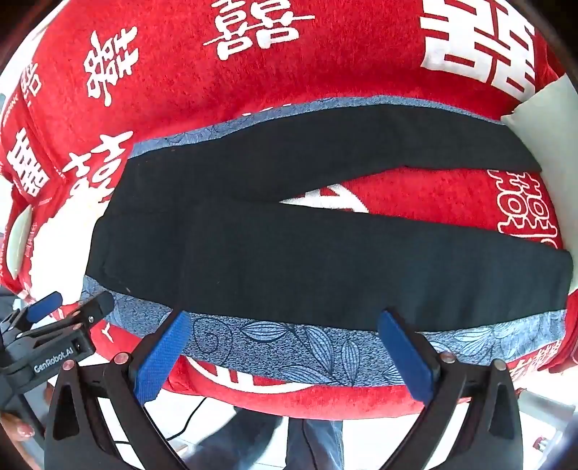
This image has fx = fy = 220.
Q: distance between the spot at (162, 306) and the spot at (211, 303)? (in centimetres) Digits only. 7.3
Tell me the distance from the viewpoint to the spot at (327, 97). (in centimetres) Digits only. 32.1
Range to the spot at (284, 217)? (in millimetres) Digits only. 216
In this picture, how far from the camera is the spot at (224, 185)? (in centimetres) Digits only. 27.8
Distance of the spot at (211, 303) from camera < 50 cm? yes
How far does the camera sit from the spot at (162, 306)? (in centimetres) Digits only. 23.4
